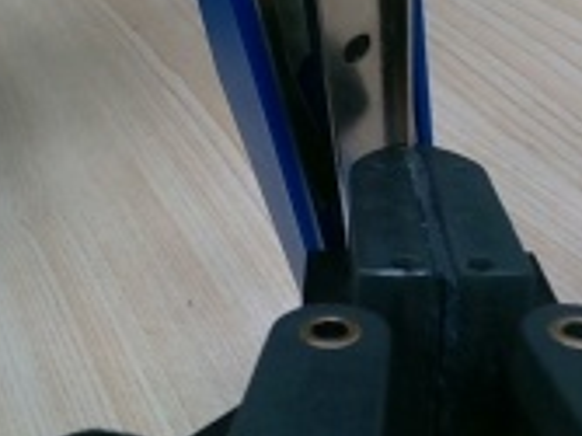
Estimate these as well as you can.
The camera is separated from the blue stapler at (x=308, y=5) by 8.9 centimeters.
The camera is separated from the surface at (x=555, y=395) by 6.2 centimeters.
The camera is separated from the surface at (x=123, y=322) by 20.4 centimeters.
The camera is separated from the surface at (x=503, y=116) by 22.5 centimeters.
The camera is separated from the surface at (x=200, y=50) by 27.8 centimeters.
